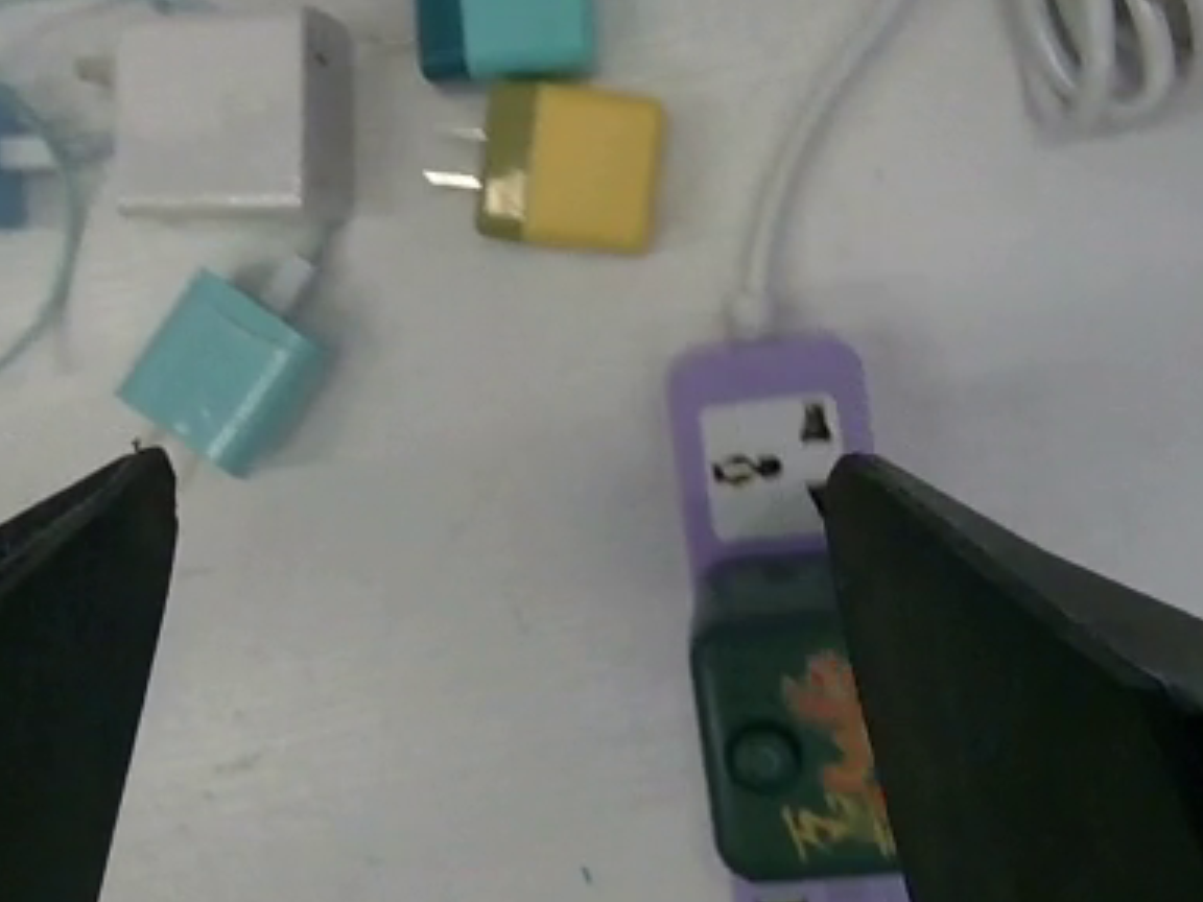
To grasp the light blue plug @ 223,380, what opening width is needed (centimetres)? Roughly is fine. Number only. 4
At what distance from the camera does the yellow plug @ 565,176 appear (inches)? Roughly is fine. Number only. 12
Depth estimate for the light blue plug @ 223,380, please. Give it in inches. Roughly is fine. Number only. 13
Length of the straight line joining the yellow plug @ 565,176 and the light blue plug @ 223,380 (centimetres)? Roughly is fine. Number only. 10
